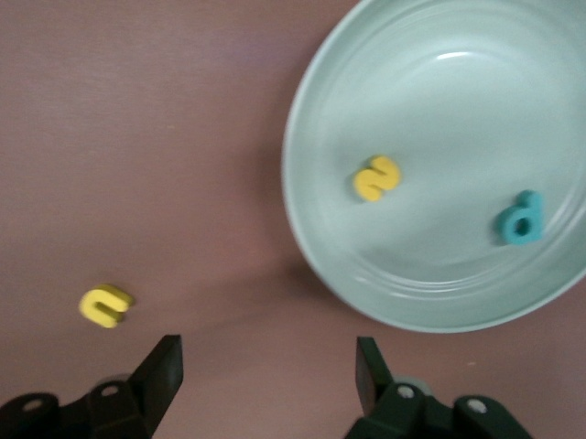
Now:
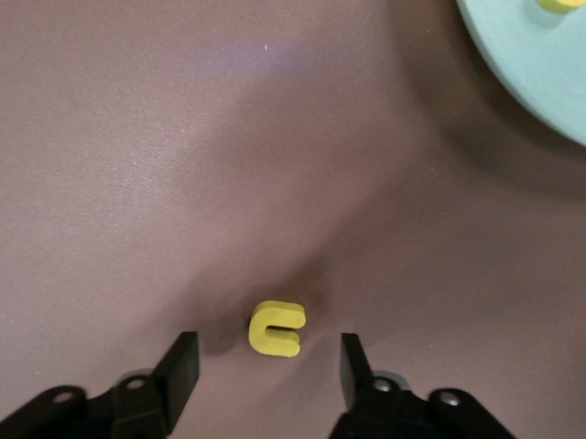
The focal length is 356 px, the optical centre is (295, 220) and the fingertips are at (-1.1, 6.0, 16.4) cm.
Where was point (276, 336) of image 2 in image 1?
[101, 310]
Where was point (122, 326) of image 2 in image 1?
out of view
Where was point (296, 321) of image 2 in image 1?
[119, 306]
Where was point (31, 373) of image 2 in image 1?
out of view
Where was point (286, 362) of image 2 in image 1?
[104, 329]
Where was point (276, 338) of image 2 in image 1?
[101, 312]
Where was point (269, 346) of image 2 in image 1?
[93, 315]
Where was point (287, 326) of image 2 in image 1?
[112, 308]
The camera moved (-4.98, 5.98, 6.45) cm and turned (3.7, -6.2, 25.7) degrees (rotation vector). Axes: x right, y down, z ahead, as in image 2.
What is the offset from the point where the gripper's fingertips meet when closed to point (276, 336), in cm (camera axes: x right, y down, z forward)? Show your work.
Match in image 1: (101, 310)
Lens distortion: small
With the camera's turn undone = (101, 310) rotated by (-3.7, 6.2, -25.7) degrees = (204, 396)
Parallax in x = 204 - 276 = -72 px
Pixels from centre = 204 - 295 = -91 px
Depth = (focal length × move right - pixels from centre × move ahead) / parallax = (356 × (-4.98) - (-91) × 6.45) / (-72) = (-1772.88 - (-586.95)) / (-72) = -1185.93 / (-72) = 16.5 cm
Right of the camera = (x - centre x) × depth / focal length = (276 - 295) × 16.5 / 356 = -0.9 cm
Down from the camera = (y - centre y) × depth / focal length = (336 - 220) × 16.5 / 356 = 5.4 cm
Offset = (right, down, depth) - fingertips = (-0.9, 5.4, 16.5) - (-1.1, 6.0, 16.4) = (0.2, -0.6, 0.1) cm
Between the fingers? yes
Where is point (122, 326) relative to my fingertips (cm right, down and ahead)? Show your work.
Match in image 1: out of view, so can't triangulate
Estimated depth ≈ 16.1 cm
Right of the camera = (x - centre x) × depth / focal length = (122 - 295) × 16.1 / 356 = -7.8 cm
Down from the camera = (y - centre y) × depth / focal length = (326 - 220) × 16.1 / 356 = 4.8 cm
Offset = (right, down, depth) - fingertips = (-7.8, 4.8, 16.1) - (-1.1, 6.0, 16.4) = (-6.7, -1.2, -0.3) cm
Between the fingers? no
